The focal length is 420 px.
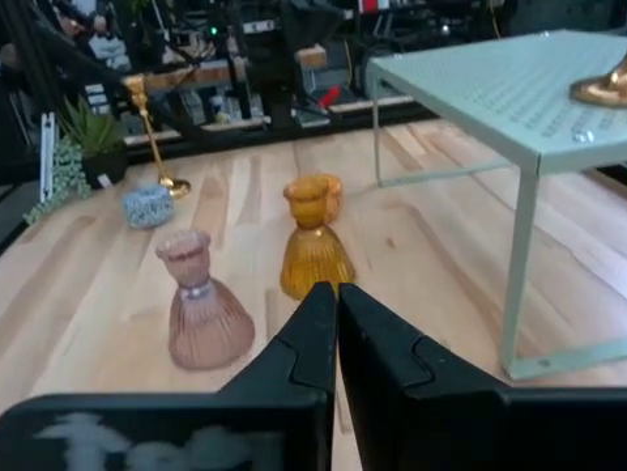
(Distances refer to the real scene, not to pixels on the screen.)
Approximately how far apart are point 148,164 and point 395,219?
47.4 centimetres

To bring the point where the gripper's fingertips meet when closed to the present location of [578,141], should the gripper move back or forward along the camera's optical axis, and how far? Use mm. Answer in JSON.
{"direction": "forward", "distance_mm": 102}

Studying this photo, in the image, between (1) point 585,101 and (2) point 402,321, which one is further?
(1) point 585,101

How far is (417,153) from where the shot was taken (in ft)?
2.067

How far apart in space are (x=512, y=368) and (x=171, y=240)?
0.246m

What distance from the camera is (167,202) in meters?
0.520

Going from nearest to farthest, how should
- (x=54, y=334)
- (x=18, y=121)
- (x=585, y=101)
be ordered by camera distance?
(x=585, y=101) < (x=54, y=334) < (x=18, y=121)

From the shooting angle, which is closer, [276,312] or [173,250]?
[173,250]

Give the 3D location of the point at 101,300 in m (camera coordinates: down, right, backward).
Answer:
(0.062, -0.205, -0.403)

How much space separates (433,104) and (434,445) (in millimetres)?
305

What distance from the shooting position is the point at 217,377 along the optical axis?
0.307m

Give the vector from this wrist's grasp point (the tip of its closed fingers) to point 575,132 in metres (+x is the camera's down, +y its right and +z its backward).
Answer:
(-0.072, 0.129, -0.114)

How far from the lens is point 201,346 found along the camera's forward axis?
311mm

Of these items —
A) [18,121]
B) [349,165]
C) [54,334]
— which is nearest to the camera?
[54,334]

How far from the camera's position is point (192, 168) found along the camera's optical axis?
0.697 meters

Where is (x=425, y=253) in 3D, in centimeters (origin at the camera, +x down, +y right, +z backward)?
(1.7, 10.7, -41.1)

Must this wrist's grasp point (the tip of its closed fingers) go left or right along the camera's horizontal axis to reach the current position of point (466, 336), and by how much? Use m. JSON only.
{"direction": "right", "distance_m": 0.105}

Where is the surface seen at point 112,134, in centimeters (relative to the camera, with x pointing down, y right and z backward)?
(-15.3, -30.4, -63.3)

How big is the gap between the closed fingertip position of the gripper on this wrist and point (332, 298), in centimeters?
1.6

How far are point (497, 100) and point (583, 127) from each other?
0.074 m

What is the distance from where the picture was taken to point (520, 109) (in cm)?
26.8

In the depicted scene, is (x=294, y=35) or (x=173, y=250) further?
(x=294, y=35)

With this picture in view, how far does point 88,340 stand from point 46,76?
1.627 ft

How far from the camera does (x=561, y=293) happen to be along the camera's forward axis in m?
0.343

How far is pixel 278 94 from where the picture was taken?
0.718 m

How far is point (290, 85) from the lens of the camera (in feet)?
2.320

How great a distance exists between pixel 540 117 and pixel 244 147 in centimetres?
57.0
